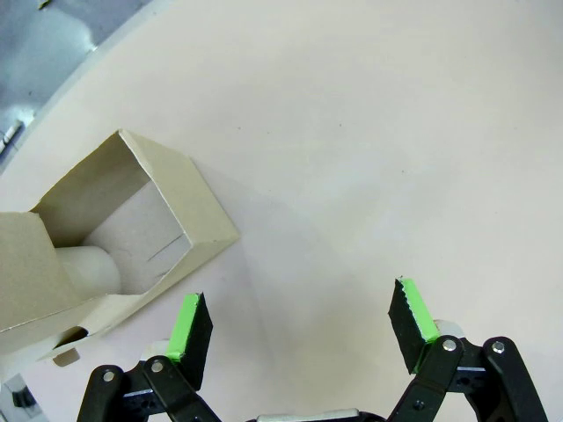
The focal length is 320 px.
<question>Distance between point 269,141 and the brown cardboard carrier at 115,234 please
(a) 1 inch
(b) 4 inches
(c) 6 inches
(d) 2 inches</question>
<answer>(c) 6 inches</answer>
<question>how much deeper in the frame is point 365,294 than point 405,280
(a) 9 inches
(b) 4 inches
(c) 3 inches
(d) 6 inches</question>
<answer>(b) 4 inches</answer>
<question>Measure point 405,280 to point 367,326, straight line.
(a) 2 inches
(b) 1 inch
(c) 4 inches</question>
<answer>(c) 4 inches</answer>
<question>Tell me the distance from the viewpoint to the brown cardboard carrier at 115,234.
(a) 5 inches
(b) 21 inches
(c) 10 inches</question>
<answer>(c) 10 inches</answer>
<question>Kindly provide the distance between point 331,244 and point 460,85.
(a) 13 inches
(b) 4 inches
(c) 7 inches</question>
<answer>(c) 7 inches</answer>
